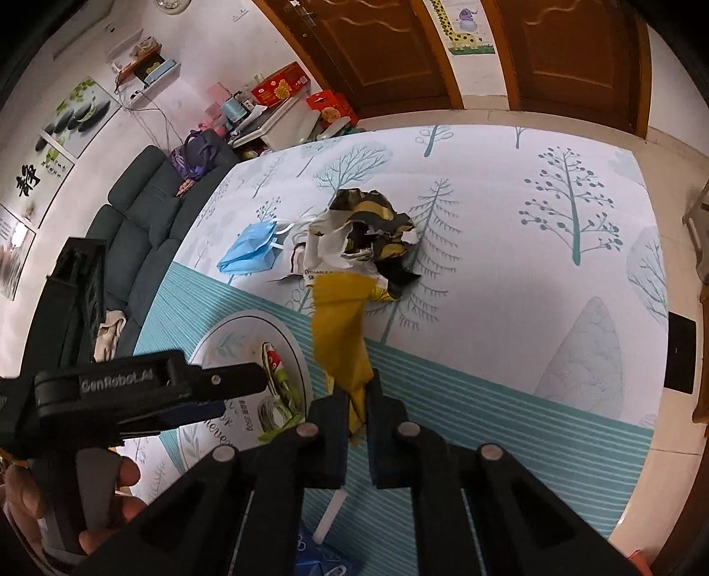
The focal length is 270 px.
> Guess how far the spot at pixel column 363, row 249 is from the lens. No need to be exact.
0.15 metres.
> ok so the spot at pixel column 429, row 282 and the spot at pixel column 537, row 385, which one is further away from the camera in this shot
The spot at pixel column 429, row 282.
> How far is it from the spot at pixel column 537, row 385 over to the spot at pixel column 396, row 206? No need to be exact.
0.17 metres.
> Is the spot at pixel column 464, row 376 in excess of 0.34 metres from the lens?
Nope.
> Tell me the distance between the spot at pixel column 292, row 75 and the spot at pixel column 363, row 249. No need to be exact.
1.89 metres.
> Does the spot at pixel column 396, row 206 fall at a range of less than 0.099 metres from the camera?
Nope.
